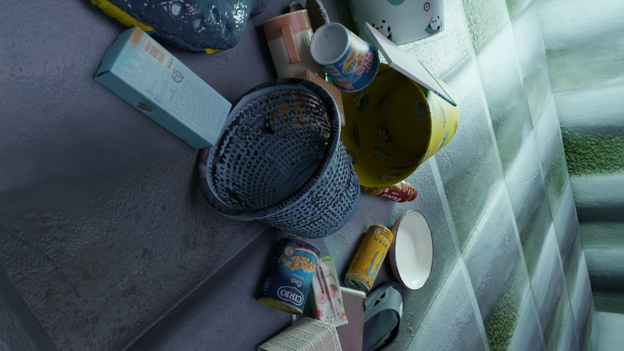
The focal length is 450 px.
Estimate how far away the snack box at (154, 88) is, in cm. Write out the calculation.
Endpoints: (107, 50), (221, 128)
Real span ≈ 18.8 cm
Apparent span = √((221 - 107)² + (128 - 50)²) = 138 px
Depth = focal length · real span / apparent span = 450 · 18.8 / 138 = 61.3 cm
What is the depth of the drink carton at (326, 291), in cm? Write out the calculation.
Endpoints: (320, 258), (335, 327)
Real span ≈ 12.6 cm
Apparent span = √((335 - 320)² + (327 - 258)²) = 71 px
Depth = focal length · real span / apparent span = 450 · 12.6 / 71 = 79.9 cm
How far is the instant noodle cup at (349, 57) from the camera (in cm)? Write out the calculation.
Endpoints: (317, 29), (371, 82)
Real span ≈ 12.9 cm
Apparent span = √((371 - 317)² + (82 - 29)²) = 76 px
Depth = focal length · real span / apparent span = 450 · 12.9 / 76 = 76.4 cm
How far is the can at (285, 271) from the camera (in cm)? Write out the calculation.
Endpoints: (299, 239), (278, 310)
Real span ≈ 12.4 cm
Apparent span = √((299 - 278)² + (310 - 239)²) = 74 px
Depth = focal length · real span / apparent span = 450 · 12.4 / 74 = 75.4 cm
